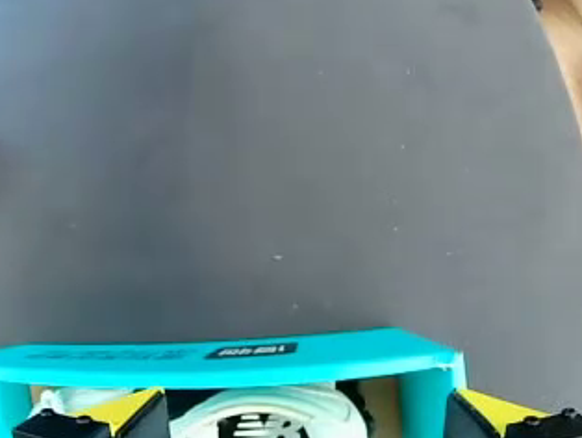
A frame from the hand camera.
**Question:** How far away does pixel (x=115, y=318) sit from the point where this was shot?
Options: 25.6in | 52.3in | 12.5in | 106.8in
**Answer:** 12.5in

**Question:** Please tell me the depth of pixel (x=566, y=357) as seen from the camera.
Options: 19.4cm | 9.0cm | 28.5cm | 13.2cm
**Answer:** 28.5cm

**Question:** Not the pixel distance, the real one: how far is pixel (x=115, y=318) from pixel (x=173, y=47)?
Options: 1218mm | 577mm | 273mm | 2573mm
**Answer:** 273mm

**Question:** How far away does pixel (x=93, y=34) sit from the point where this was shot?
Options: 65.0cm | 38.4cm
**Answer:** 38.4cm

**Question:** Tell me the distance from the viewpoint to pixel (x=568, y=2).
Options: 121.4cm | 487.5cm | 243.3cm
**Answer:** 121.4cm

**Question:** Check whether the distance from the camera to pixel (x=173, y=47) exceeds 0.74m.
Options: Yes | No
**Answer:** No

